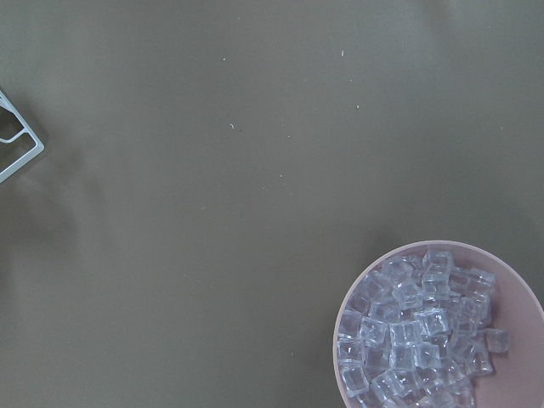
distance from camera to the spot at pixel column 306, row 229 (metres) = 0.460
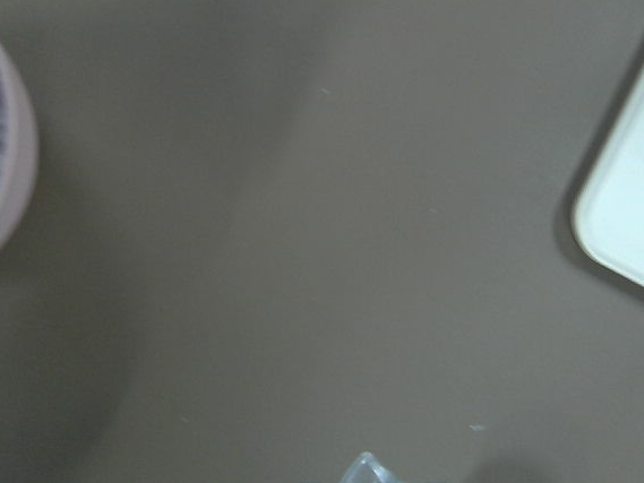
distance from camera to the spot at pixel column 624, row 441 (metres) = 0.365
